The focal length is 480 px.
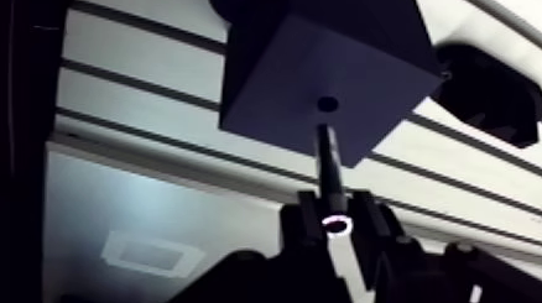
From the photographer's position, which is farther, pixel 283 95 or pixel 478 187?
pixel 478 187

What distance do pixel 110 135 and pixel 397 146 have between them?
8.41 inches

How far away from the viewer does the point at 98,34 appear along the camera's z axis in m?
0.26

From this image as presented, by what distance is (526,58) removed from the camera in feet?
0.88

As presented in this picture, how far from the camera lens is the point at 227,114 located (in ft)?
0.69

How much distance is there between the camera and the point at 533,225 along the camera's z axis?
0.45m

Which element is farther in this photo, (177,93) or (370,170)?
(370,170)

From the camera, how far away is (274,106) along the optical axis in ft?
0.68

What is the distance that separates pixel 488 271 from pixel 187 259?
40.1cm

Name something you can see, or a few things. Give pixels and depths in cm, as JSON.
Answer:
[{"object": "bolt", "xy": [329, 166], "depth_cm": 18.5}, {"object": "dark block", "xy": [323, 22], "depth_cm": 17.4}, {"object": "black holder", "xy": [489, 92], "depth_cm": 26.9}]

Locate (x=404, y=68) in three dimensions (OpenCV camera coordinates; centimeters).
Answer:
(5.4, -3.4, 18.7)

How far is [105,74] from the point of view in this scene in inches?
11.51

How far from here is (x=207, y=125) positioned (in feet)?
1.08

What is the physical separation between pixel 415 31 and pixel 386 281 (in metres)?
0.12

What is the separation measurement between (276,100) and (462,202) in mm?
276

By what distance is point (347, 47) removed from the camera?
0.588 feet

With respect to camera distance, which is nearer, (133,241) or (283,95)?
(283,95)

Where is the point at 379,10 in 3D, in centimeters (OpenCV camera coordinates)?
(4.8, -6.2, 19.9)
